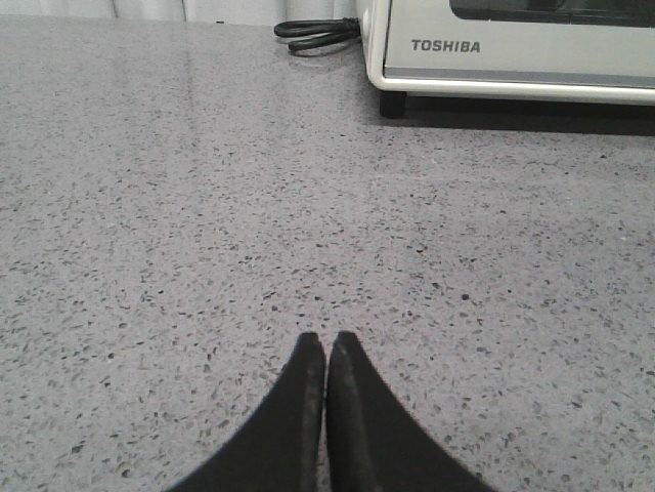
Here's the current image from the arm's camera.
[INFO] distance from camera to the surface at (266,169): 28.7cm
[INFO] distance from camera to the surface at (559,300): 19.8cm
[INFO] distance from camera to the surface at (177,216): 24.9cm
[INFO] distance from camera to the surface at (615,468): 14.4cm
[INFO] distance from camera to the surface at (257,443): 7.0cm
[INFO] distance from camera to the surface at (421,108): 35.5cm
